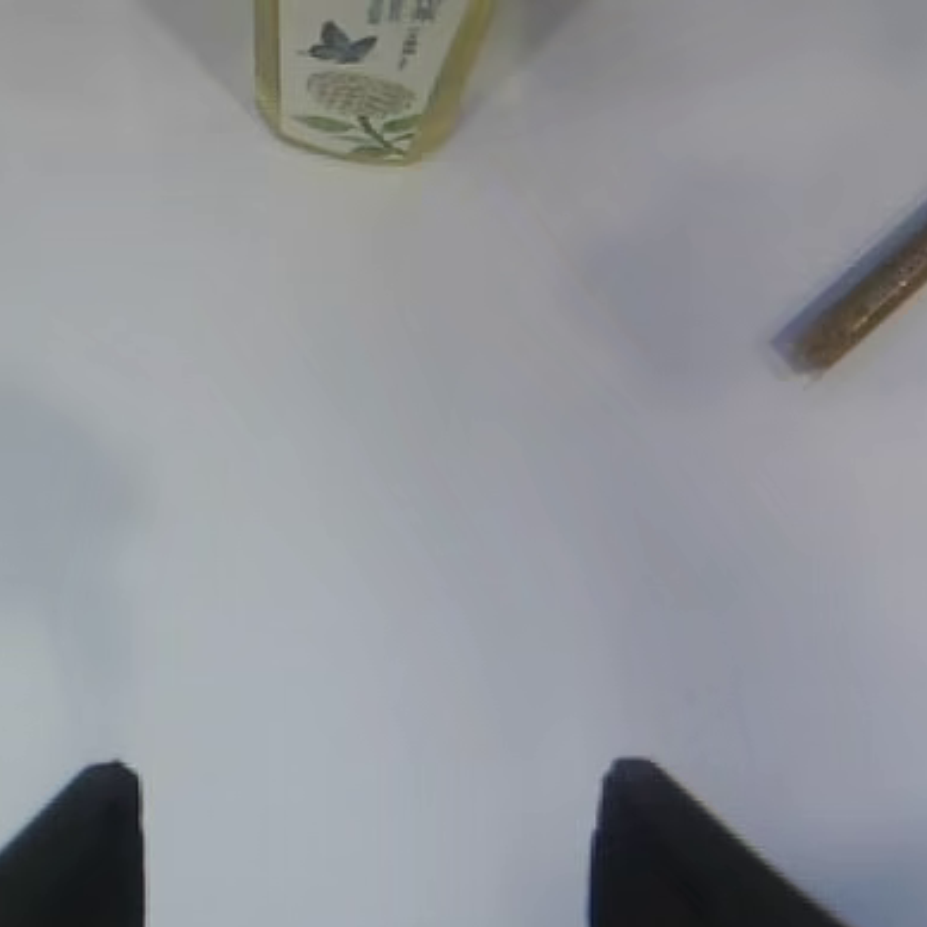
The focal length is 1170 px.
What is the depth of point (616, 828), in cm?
10.9
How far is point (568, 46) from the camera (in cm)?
35.3
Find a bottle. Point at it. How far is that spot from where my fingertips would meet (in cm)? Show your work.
Where the fingertips would meet: at (367, 843), depth ≈ 12.0 cm
Bottle: at (358, 77), depth ≈ 28.8 cm
Ahead = object depth - fingertip depth = 28.8 - 12.0 = 16.8 cm
Right of the fingertips ≈ 0.1 cm
Down from the fingertips ≈ -14.4 cm
Distance = sqrt(ahead^2 + right^2 + down^2) = sqrt(16.8^2 + 0.1^2 + (-14.4)^2) = 22.1 cm
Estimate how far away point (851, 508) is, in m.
0.353
